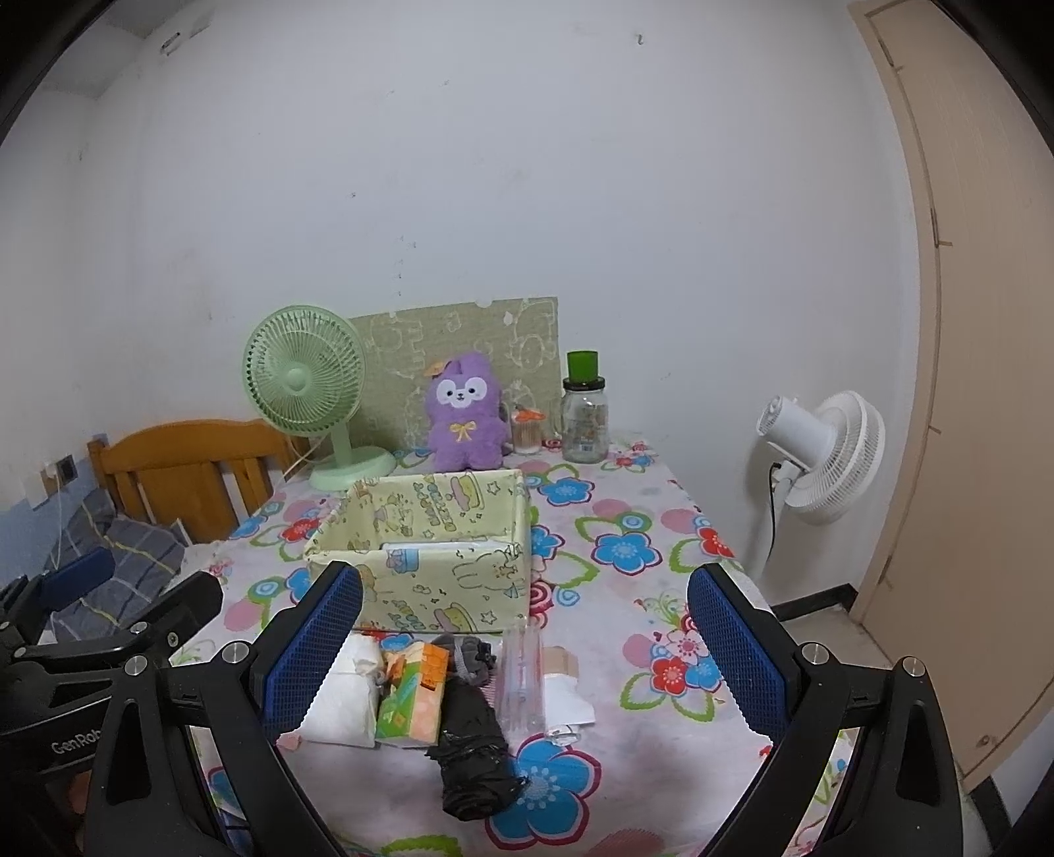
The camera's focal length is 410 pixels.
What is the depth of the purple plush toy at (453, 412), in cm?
73.2
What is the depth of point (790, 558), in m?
0.97
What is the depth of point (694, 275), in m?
0.71
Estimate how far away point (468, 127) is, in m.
0.60
